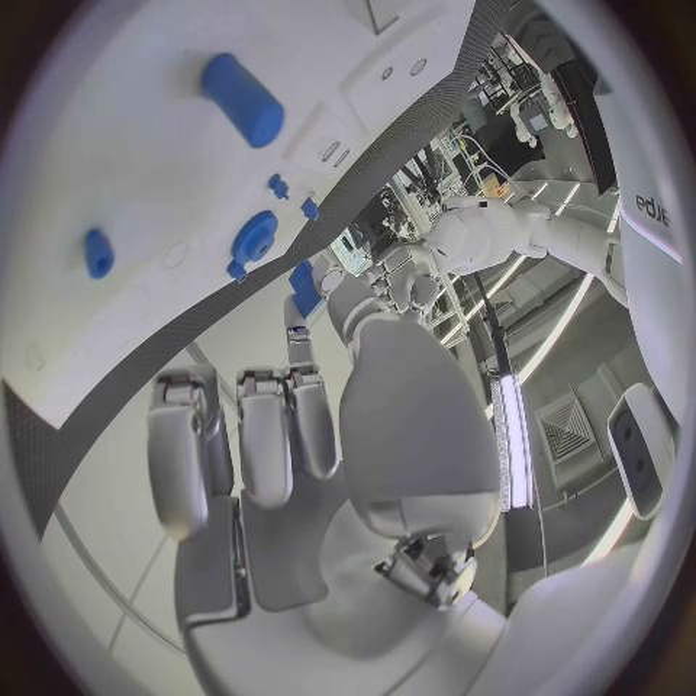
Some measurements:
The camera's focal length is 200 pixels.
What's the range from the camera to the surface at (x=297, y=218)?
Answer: 28.2 centimeters
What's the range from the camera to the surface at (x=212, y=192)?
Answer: 10.4 centimeters
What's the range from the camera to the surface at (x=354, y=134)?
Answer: 17.4 centimeters
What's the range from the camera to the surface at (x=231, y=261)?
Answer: 21.0 centimeters
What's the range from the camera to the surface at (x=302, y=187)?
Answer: 21.1 centimeters
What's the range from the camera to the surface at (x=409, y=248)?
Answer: 26.9 centimeters
